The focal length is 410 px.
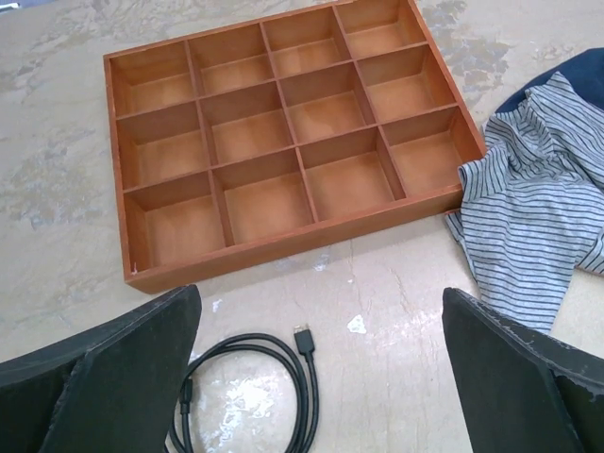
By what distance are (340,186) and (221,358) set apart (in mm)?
203

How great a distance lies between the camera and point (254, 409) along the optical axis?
1.172 ft

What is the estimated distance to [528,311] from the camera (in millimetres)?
350

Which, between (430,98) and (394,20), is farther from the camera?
(394,20)

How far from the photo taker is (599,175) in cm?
36.5

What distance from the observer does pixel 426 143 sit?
1.414 ft

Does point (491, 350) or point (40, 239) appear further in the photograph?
point (40, 239)

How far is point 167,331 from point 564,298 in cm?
37.3

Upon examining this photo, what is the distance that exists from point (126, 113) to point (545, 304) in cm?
46.9

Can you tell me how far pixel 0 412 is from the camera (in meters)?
0.066

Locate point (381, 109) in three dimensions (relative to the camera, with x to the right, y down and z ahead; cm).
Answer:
(9.1, -13.2, 45.2)

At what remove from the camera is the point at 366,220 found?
1.211 feet

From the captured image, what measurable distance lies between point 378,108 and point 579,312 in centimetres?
29.1

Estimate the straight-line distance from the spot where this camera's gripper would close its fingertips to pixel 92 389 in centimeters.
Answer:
7.9

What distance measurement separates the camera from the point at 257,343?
14.84 inches

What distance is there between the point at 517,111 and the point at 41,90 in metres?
0.544

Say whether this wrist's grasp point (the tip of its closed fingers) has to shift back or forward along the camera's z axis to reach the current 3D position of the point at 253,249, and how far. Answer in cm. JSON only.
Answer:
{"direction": "forward", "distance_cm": 21.7}

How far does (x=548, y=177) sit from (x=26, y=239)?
0.526m

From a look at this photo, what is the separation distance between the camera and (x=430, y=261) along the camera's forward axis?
38.6 centimetres

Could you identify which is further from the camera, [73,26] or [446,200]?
[73,26]

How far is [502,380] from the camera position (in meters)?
0.089

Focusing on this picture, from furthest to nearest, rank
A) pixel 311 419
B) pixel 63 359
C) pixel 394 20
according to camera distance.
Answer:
pixel 394 20
pixel 311 419
pixel 63 359

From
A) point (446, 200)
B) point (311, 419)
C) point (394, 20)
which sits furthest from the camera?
point (394, 20)

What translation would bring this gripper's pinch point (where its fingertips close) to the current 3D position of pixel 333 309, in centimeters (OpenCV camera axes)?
(2.4, 5.2, 23.2)

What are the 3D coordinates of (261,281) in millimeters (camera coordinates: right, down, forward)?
(-37, 53, 398)

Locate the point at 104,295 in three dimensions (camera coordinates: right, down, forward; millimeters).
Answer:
(-189, 67, 409)

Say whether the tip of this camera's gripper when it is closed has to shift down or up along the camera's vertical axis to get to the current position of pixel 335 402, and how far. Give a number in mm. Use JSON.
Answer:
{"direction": "down", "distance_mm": 128}
